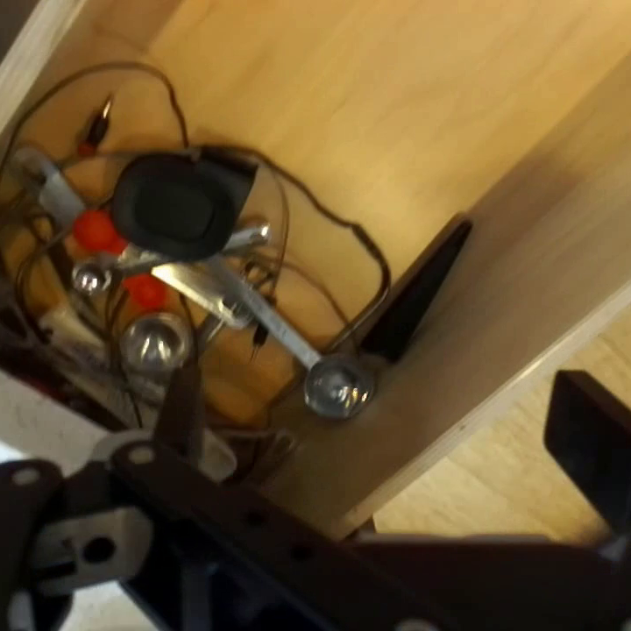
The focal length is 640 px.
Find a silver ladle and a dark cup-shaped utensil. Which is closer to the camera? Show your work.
Silver ladle: pixel (340, 386), depth ≈ 37.3 cm
Dark cup-shaped utensil: pixel (172, 207), depth ≈ 30.7 cm
Comparison: 30.7 < 37.3
Answer: dark cup-shaped utensil
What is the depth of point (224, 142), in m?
0.311
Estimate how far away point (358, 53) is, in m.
0.294
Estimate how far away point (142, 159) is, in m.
0.301
